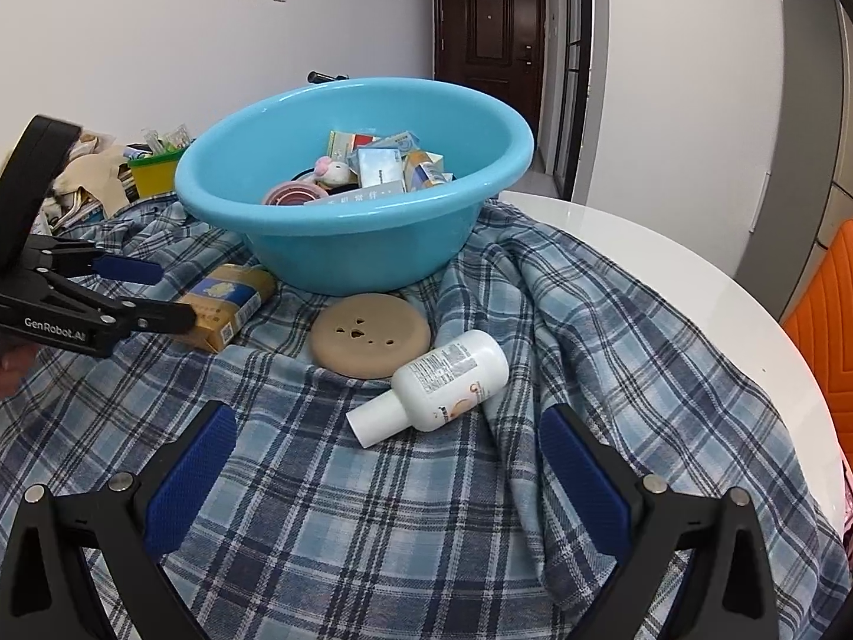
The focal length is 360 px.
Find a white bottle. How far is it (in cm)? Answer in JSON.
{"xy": [435, 386], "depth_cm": 17.8}
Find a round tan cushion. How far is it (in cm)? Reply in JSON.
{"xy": [371, 336], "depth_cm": 24.0}
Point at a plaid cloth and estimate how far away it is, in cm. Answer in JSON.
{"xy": [387, 525], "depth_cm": 15.3}
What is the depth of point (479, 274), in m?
0.29
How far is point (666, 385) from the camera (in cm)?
19.9
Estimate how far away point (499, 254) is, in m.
0.31
